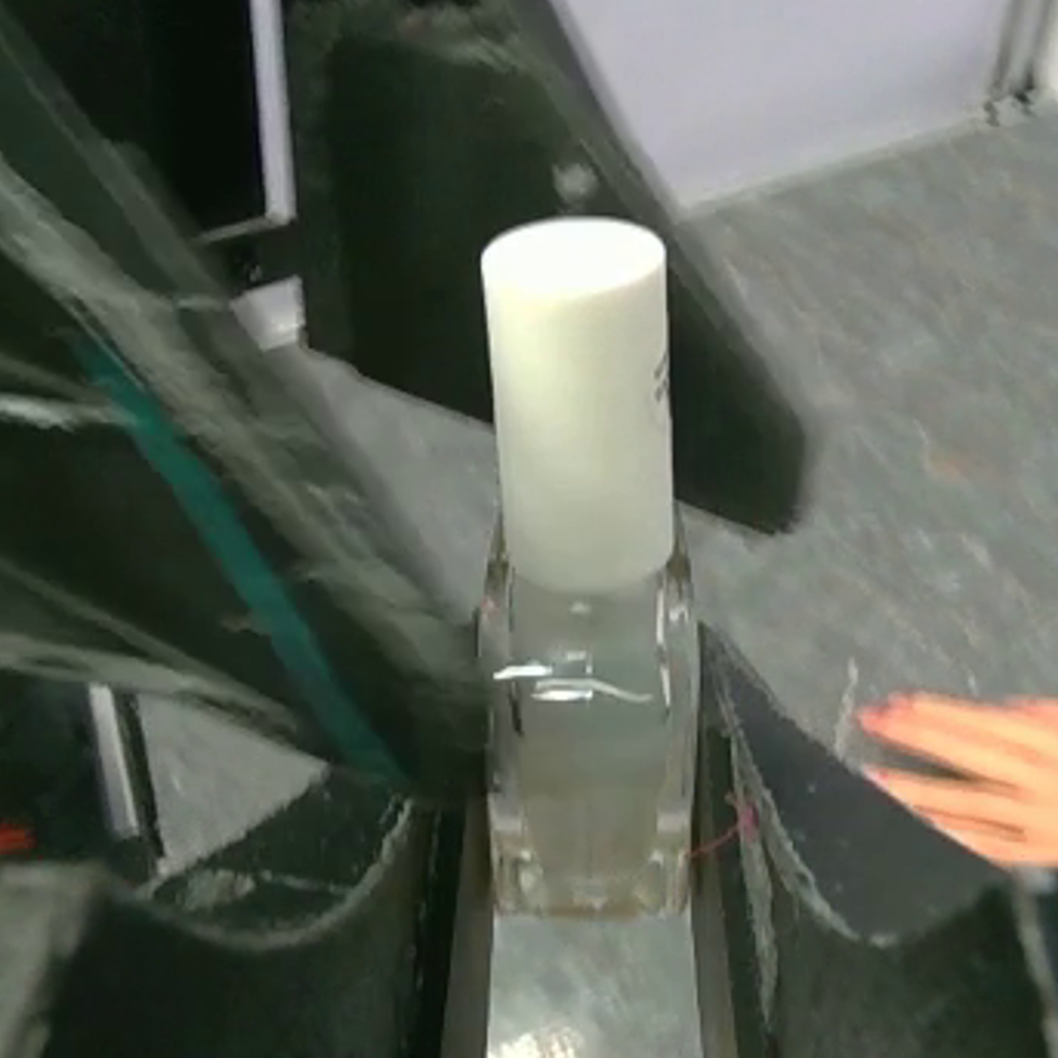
If the gripper fingers can only open to 4 cm, is the white cap at (572, 285) narrow enough to fit between them? Answer yes or no. Answer: Yes
Based on the photo, is the bottle at (587, 609) too wide to grip with fingers that open to 4 cm? Answer yes or no. Answer: No
Considering the location of the bottle at (587, 609), what displacement along the camera's left/right, up/down and forward/back would the white cap at (572, 285) need to reach it? I need it in cm. Answer: 0.1 cm right, 2.7 cm down and 1.5 cm forward
